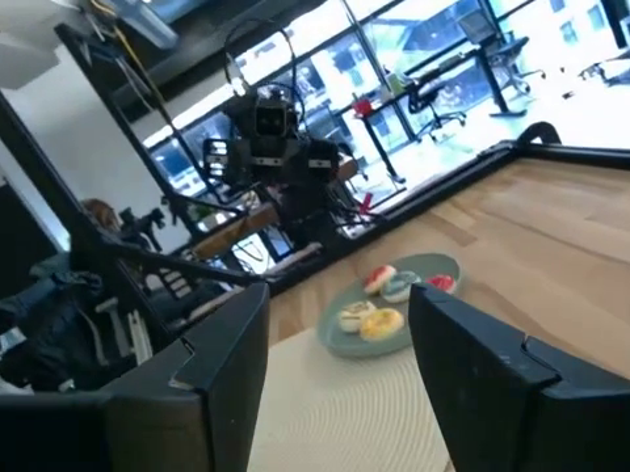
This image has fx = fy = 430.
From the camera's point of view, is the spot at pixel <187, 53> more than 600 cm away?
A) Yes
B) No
B
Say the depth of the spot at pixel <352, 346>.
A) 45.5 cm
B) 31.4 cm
A
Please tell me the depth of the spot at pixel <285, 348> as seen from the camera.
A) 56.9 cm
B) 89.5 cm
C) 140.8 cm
A
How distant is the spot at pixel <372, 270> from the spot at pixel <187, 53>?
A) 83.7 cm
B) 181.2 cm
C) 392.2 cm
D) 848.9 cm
C
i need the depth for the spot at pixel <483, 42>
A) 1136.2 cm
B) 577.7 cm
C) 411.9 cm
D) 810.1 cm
C
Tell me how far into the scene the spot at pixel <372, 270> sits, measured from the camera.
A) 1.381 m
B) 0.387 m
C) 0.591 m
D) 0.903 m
C
